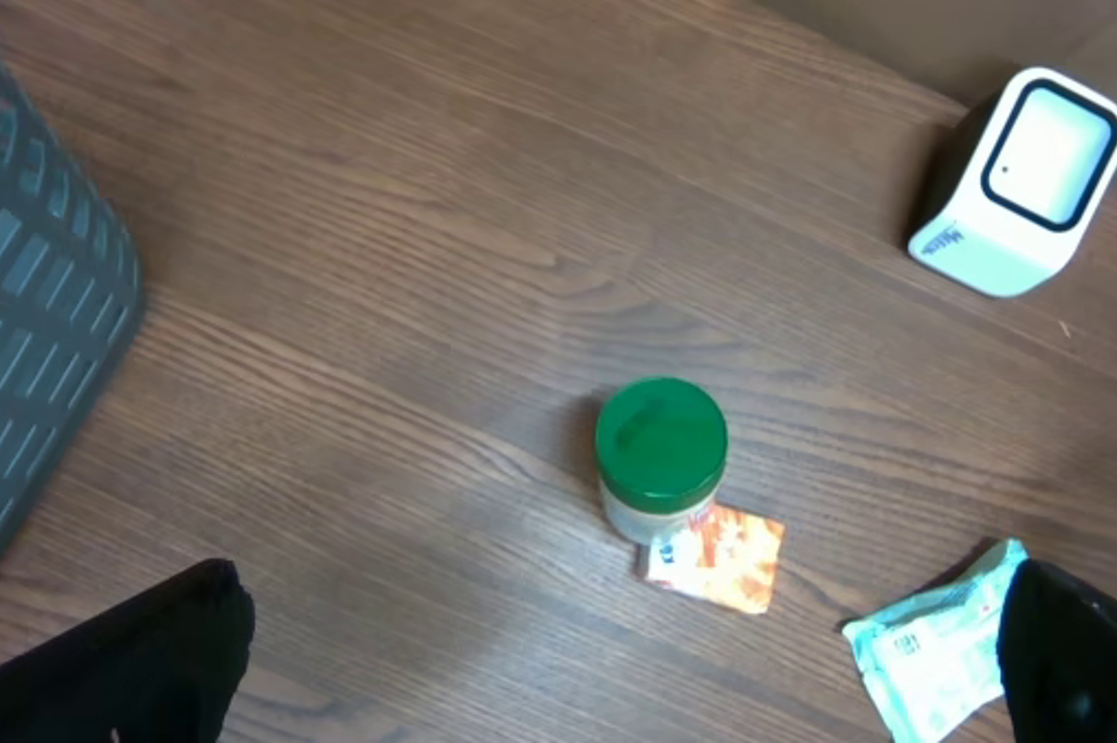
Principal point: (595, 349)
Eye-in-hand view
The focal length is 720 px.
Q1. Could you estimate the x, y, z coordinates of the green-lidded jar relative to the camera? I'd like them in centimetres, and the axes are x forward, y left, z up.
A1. [35.5, -3.4, -3.9]

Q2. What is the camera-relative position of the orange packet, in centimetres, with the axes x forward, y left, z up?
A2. [40.4, -6.6, -12.2]

